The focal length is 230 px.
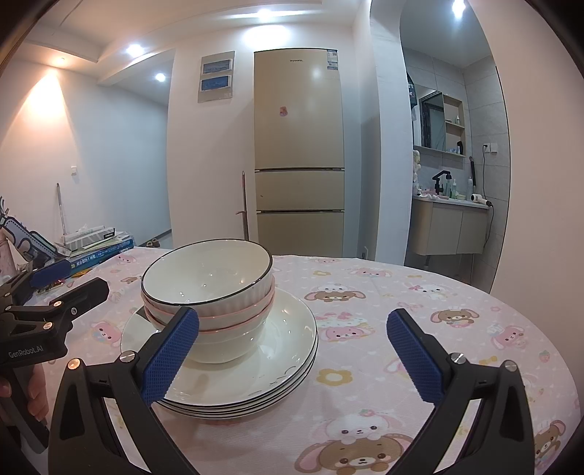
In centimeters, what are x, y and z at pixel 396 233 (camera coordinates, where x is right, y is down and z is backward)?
(70.8, -7.3, -138.7)

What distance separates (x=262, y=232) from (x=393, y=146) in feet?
3.267

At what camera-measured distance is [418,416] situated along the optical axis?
0.127 metres

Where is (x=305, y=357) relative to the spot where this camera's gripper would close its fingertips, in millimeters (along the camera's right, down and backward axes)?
(11, 61, -47)

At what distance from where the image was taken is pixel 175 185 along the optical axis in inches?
68.75

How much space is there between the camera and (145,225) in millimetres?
2931

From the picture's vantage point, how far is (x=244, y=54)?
54.83 inches

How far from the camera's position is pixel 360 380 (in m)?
0.186

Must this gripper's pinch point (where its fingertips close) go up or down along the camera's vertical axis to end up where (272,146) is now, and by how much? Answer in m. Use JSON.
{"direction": "up", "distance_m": 0.594}

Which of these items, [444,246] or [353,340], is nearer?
[353,340]

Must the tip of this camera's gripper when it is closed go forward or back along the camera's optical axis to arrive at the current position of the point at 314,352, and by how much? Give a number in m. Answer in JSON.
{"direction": "forward", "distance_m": 0.057}

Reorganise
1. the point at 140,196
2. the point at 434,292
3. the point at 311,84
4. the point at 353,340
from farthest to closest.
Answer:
1. the point at 140,196
2. the point at 311,84
3. the point at 434,292
4. the point at 353,340

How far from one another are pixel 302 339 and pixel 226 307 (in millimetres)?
114

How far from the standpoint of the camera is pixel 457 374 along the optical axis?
4.9 centimetres

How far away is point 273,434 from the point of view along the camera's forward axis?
0.130 m

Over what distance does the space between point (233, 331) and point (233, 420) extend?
0.087 m

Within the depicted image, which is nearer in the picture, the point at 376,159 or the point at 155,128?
the point at 376,159

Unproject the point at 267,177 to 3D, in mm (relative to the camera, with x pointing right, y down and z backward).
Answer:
(-135, -383, -1245)

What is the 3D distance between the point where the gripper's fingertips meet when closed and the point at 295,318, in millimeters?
133

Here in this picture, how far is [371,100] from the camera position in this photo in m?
1.268

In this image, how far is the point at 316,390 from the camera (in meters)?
0.179

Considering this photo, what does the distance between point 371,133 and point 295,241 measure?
0.938m

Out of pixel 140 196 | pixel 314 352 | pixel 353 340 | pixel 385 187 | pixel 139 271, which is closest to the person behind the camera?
pixel 314 352

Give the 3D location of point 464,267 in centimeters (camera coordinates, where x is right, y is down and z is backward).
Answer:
(179.4, 24.1, -180.2)

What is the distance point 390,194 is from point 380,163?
210mm

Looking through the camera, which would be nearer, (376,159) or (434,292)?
(434,292)

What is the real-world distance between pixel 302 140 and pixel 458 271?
2.058m
